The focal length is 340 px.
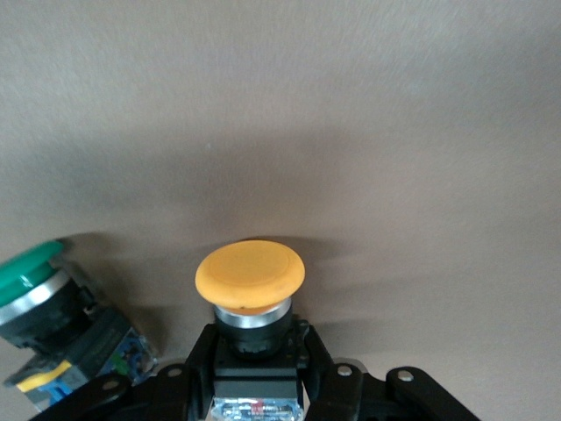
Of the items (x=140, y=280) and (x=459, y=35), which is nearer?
(x=459, y=35)

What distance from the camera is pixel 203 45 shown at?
11.7cm

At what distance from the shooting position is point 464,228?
0.442 feet

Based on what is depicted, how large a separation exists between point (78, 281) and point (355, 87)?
5.71 inches

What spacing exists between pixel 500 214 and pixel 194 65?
128 mm

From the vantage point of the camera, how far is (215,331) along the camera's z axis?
0.492ft

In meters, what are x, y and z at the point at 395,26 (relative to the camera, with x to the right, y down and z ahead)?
(0.037, -0.062, 0.112)

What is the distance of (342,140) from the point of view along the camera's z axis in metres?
0.13

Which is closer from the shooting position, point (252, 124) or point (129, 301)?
point (252, 124)

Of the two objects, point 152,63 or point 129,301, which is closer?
point 152,63

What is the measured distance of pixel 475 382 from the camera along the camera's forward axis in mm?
162

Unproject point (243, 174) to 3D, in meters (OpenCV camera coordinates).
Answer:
(-0.016, -0.016, 0.132)

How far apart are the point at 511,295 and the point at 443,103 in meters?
0.09

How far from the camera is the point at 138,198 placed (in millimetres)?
138

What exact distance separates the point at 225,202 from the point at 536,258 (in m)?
0.13

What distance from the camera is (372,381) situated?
111 millimetres

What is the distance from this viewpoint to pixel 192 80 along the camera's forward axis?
0.12 meters

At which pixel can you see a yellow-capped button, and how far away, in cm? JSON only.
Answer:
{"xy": [252, 274], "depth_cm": 11.7}

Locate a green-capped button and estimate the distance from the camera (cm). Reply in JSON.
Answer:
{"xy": [35, 273], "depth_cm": 12.6}
